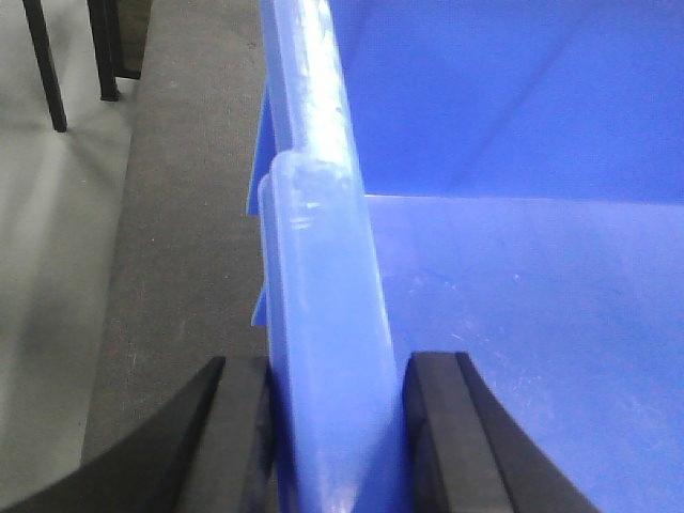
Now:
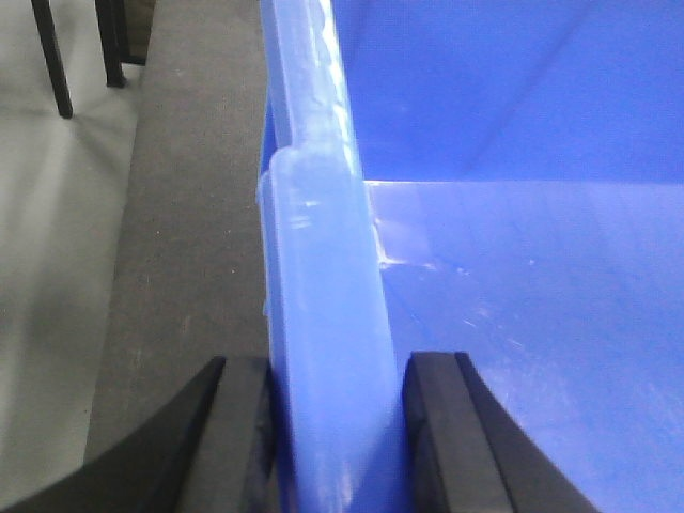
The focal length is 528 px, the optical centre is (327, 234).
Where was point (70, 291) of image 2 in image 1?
[63, 302]
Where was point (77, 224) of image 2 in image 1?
[71, 236]
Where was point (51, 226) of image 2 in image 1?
[45, 237]
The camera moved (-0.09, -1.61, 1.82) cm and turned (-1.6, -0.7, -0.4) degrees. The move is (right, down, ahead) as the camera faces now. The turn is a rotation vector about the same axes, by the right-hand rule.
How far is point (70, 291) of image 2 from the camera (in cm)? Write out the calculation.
In image 1: (63, 302)
Lens distortion: small
Without the rotation = (63, 302) rotated by (1.6, 0.7, 0.4) degrees = (71, 285)
Parallax in y = 285 − 291 = -6 px, too small to triangulate
Estimated depth ≈ 157.1 cm
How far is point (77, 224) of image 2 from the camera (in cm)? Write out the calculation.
In image 1: (71, 236)
Lens distortion: small
Without the rotation = (71, 236) rotated by (1.6, 0.7, 0.4) degrees = (79, 220)
Parallax in y = 220 − 224 = -4 px, too small to triangulate
Estimated depth ≈ 168.7 cm
